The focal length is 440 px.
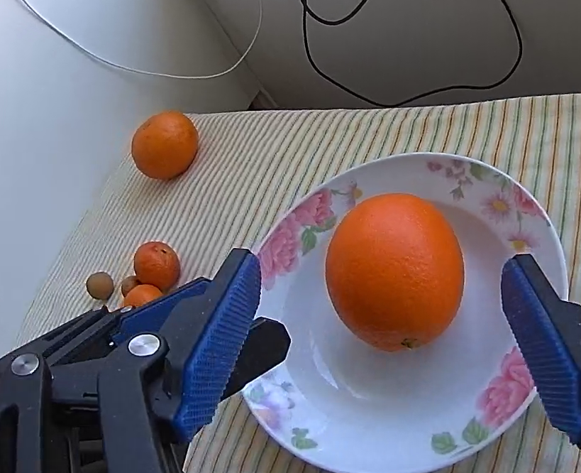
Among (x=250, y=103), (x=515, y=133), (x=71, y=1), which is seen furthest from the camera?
(x=250, y=103)

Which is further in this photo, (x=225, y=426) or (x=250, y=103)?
(x=250, y=103)

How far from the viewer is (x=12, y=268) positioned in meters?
0.434

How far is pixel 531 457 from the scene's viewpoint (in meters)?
0.153

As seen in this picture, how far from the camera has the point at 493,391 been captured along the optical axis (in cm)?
16.1

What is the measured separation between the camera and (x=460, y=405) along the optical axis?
17.0 centimetres

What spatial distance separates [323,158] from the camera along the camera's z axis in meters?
0.325

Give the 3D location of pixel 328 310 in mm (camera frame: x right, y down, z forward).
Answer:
(21, 42, 245)

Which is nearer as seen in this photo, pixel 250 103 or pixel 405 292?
pixel 405 292

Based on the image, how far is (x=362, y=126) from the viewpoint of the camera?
1.057 ft

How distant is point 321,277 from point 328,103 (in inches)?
16.98

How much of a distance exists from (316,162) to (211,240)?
103 millimetres

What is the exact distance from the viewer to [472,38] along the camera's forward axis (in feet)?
1.367

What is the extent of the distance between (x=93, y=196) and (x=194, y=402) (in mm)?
491

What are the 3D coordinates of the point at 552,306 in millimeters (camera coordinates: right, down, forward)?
(55, 18, 82)

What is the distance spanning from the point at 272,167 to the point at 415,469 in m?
0.253

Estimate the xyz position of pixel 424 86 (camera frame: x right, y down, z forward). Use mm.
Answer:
(167, -188, 508)

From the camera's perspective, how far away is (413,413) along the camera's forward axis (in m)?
0.184

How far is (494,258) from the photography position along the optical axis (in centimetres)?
19.8

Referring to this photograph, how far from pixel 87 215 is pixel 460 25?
484mm

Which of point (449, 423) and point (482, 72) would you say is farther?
point (482, 72)

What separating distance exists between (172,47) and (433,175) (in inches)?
18.28

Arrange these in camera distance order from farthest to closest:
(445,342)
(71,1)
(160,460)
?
(71,1) → (445,342) → (160,460)
